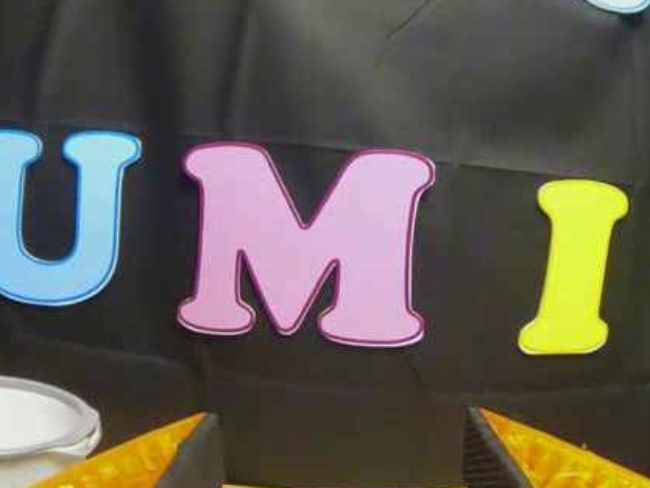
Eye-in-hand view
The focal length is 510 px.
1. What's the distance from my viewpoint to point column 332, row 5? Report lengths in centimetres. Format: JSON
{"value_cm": 64.7}
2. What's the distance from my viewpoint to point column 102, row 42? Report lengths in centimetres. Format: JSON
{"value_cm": 61.3}
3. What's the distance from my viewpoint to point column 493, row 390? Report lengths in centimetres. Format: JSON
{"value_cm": 66.5}
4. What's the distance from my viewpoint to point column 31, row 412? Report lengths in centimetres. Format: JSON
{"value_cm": 46.3}
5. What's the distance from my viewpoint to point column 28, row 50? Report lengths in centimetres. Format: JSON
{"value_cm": 59.2}
